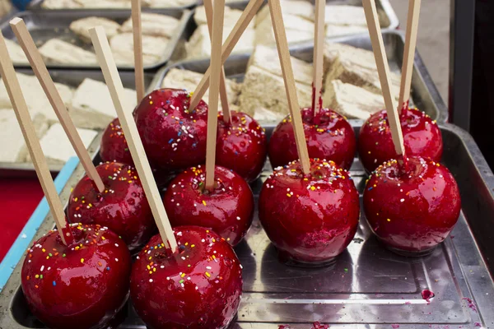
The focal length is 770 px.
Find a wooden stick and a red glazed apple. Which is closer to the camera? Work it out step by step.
Wooden stick: at (132, 135), depth ≈ 46.6 cm
Red glazed apple: at (309, 212), depth ≈ 54.3 cm
Comparison: 46.6 < 54.3
Closer: wooden stick
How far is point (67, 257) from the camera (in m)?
0.51
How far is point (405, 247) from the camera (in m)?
0.58
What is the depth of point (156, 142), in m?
0.59
